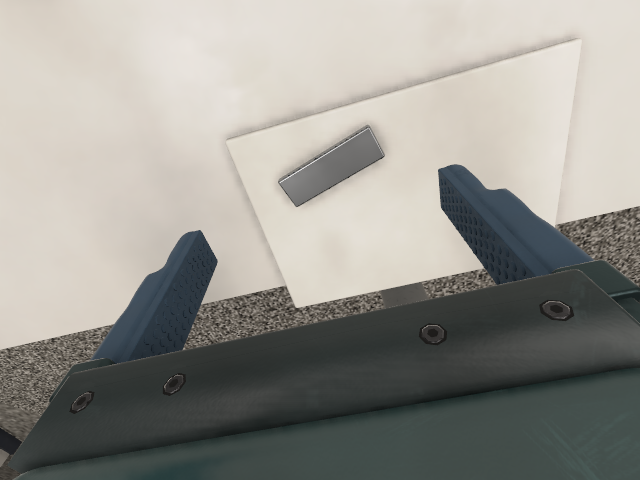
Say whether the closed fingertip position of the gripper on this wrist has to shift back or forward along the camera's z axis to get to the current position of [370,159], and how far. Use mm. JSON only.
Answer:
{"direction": "forward", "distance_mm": 119}

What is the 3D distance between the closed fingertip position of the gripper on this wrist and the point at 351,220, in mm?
162

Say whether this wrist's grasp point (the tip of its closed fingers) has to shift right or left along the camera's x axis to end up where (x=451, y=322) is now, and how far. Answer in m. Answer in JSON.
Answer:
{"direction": "right", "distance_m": 0.024}

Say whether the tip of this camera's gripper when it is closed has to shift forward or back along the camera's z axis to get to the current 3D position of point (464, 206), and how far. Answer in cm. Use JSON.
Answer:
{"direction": "back", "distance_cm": 3.6}

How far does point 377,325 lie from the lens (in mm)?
62

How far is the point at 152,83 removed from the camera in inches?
9.88

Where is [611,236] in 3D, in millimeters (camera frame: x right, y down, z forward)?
(1278, -15, 1425)

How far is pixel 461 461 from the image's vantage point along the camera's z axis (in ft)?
0.13

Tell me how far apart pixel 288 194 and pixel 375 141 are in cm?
8.6

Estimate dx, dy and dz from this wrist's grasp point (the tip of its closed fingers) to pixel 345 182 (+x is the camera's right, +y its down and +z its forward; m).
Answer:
(0.023, -0.041, 0.138)

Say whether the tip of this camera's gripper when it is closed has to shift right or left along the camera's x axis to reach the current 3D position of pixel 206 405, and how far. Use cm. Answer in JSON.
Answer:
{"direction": "left", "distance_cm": 2.0}

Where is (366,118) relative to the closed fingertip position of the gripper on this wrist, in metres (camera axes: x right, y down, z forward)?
(0.038, -0.087, 0.108)

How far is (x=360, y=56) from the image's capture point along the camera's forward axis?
0.801 feet

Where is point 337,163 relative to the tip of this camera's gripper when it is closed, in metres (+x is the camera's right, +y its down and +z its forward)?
(0.015, -0.054, 0.120)

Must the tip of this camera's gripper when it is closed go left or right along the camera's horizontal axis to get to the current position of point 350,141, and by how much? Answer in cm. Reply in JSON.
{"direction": "right", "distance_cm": 2.5}

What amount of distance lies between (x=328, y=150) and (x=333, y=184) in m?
0.03

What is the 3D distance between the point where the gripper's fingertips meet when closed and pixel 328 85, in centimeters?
15.1

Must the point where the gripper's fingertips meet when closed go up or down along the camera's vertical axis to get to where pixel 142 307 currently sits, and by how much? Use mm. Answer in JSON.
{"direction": "down", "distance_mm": 33}

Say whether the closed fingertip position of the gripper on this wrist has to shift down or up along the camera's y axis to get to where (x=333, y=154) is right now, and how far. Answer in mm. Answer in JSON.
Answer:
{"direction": "up", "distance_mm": 60}

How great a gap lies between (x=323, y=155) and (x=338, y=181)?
2.6 cm
